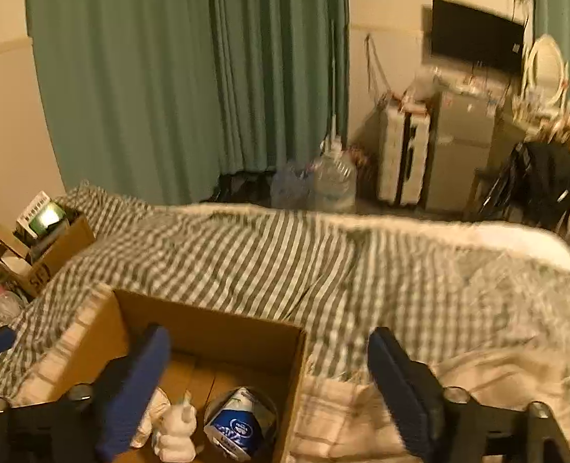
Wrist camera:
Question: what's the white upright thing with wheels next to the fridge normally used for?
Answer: packing clothes for travel

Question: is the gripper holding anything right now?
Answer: nothing, it's open and empty

Question: how far away is the blue-and-white plastic packet located at (241, 425) from the camera in this shot
A rough figure will do.
Answer: Roughly 27cm from the viewpoint.

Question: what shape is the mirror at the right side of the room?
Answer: It's oval.

Question: Camera-to-surface at (487, 139) range? A rough figure will do.
Answer: Roughly 166cm from the viewpoint.

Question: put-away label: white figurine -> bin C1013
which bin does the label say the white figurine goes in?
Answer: It goes in bin C1013.

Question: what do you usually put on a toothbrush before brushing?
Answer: toothpaste

